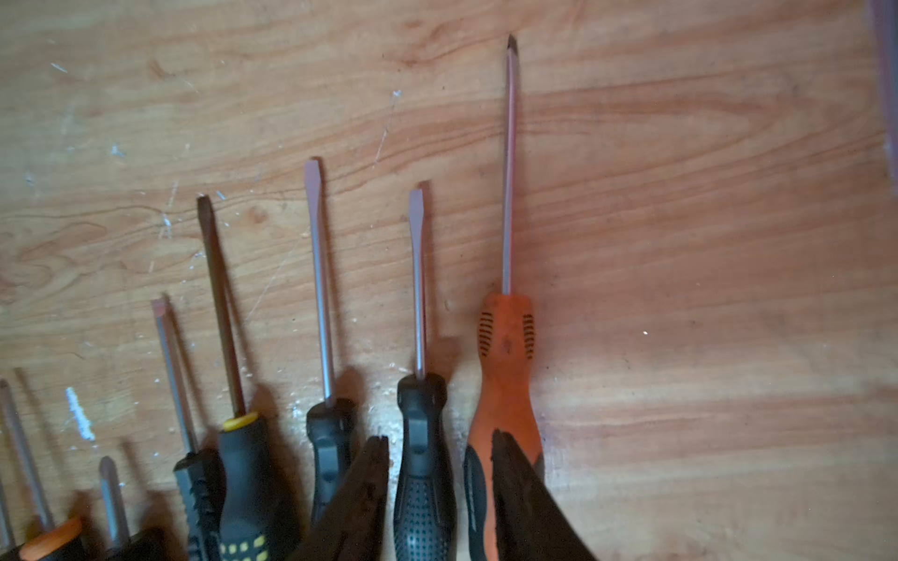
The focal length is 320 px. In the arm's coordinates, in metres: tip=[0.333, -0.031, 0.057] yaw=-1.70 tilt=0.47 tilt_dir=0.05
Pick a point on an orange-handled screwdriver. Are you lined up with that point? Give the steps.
Orange-handled screwdriver: pixel (507, 370)
Spot straight below the gripper: (451, 397)
Error right in the image: about 0.022 m
Error up in the image: about 0.018 m
Image right, in the arm's axes = (cos(yaw), sin(yaw)) = (cos(-1.70), sin(-1.70)) = (-0.129, -0.992)
Image up, in the arm's axes = (-sin(yaw), cos(yaw)) = (0.992, -0.129)
Move = error right * image right + error up * image up = 0.022 * (-0.129, -0.992) + 0.018 * (0.992, -0.129) = (0.015, -0.024) m
Target = tip + move = (0.333, -0.031) + (0.015, -0.024) = (0.348, -0.055) m
Length of the move = sqrt(0.015^2 + (-0.024)^2) = 0.028 m
Lined up (within 0.02 m)? 0.028 >= 0.02, so no
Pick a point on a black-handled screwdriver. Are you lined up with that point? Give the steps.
Black-handled screwdriver: pixel (420, 413)
Spot straight below the gripper: (451, 397)
Error right in the image: about -0.011 m
Error up in the image: about 0.001 m
Image right, in the arm's axes = (cos(yaw), sin(yaw)) = (cos(-1.70), sin(-1.70)) = (-0.129, -0.992)
Image up, in the arm's axes = (-sin(yaw), cos(yaw)) = (0.992, -0.129)
Move = error right * image right + error up * image up = -0.011 * (-0.129, -0.992) + 0.001 * (0.992, -0.129) = (0.002, 0.011) m
Target = tip + move = (0.333, -0.031) + (0.002, 0.011) = (0.335, -0.020) m
Length of the move = sqrt(0.002^2 + 0.011^2) = 0.011 m
Lined up (within 0.02 m)? 0.011 < 0.02, so yes
